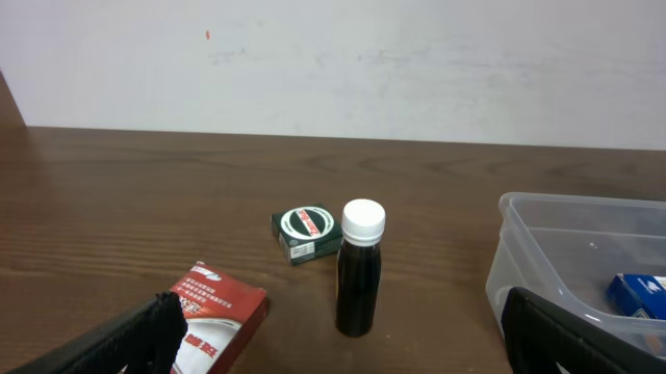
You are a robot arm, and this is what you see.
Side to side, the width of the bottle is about 3.1 cm.
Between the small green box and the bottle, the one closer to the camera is the bottle.
